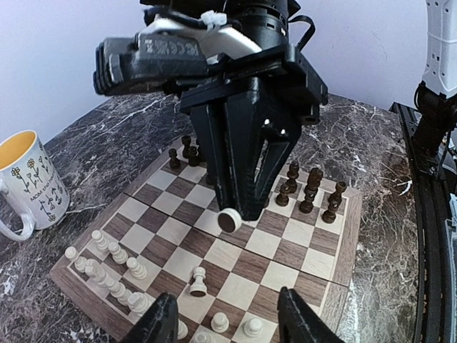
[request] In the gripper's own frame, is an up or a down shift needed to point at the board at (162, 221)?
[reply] down
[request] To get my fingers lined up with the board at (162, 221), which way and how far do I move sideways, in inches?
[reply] left 2.8 inches
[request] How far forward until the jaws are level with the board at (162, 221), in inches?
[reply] 6.3 inches
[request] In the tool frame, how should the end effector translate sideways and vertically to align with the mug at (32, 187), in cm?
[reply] left 23.7 centimeters; down 2.7 centimeters
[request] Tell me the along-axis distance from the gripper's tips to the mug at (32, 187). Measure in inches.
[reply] 5.8 inches
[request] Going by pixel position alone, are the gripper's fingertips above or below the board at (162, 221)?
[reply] below
